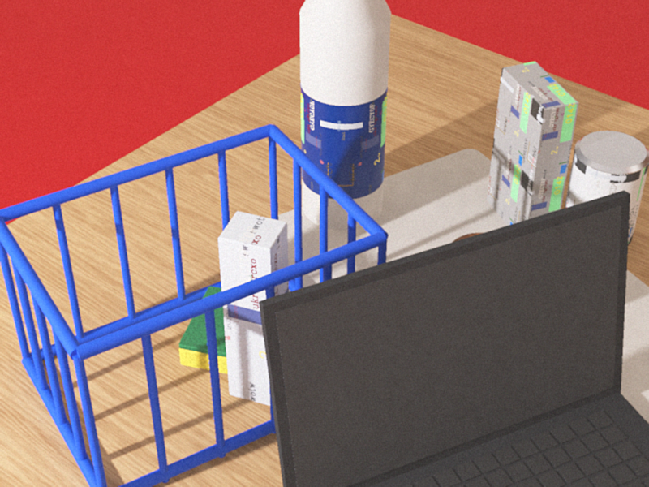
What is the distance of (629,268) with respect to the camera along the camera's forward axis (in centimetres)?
114.4

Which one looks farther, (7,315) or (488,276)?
(7,315)

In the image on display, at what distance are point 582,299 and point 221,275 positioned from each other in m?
0.299

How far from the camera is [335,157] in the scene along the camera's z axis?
1134 mm

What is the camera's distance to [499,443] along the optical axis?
0.945 m

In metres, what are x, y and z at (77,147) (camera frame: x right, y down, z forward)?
(-0.633, -0.246, 2.860)

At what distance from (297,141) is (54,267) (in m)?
0.337

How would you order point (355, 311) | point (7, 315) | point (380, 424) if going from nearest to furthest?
point (355, 311) → point (380, 424) → point (7, 315)

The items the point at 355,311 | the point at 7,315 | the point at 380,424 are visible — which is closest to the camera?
the point at 355,311

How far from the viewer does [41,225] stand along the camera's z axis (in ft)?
3.930

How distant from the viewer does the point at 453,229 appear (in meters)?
1.193

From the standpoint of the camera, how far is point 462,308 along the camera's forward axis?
2.866 feet

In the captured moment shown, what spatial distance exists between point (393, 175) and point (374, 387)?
0.446 m

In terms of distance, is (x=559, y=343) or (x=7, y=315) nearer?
(x=559, y=343)

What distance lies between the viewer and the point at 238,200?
123.3 cm

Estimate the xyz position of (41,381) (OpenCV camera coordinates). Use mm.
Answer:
(-249, 122, 984)

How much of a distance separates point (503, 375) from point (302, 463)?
184mm

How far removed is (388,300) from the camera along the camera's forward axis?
2.755 feet

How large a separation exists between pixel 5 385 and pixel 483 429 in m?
0.431

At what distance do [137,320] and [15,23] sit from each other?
100.09 inches

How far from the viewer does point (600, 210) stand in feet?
2.935

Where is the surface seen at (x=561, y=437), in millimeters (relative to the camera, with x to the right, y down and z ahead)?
(202, 164, 949)

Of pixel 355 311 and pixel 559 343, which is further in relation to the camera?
pixel 559 343
